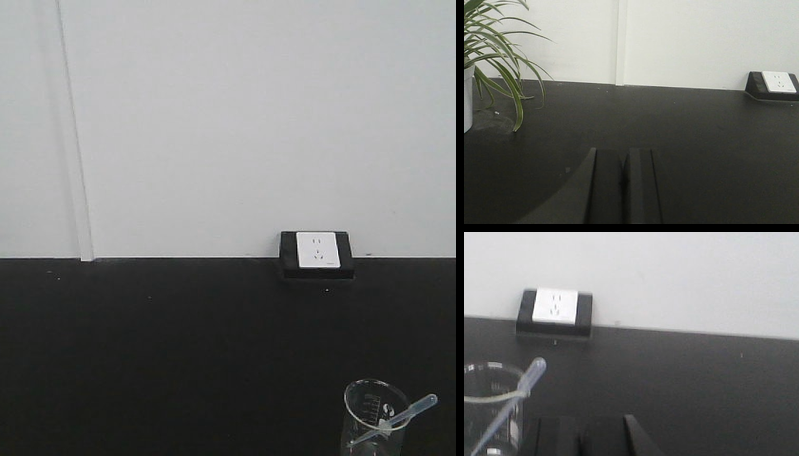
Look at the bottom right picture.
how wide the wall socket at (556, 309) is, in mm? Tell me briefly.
The wall socket at (556, 309) is roughly 87 millimeters across.
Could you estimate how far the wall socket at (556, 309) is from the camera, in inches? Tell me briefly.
From where the picture was taken, the wall socket at (556, 309) is about 32.0 inches away.
